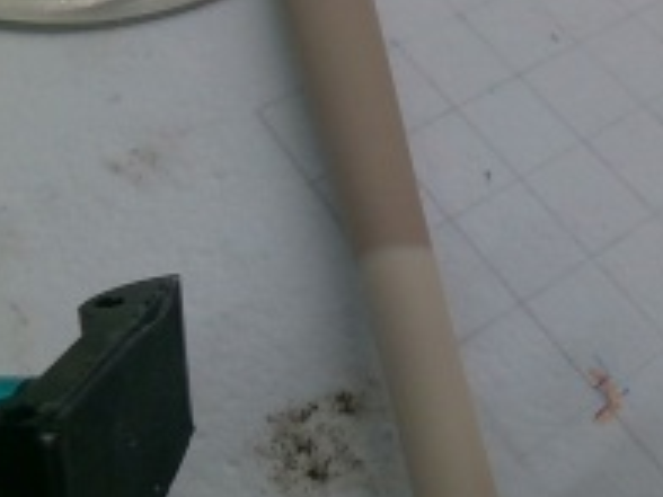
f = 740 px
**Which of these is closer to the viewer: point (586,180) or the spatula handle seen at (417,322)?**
the spatula handle seen at (417,322)

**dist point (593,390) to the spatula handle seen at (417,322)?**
3.7 centimeters

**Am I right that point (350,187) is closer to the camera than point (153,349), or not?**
no

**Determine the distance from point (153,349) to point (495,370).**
7.4 centimeters

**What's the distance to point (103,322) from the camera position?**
8.8 centimeters

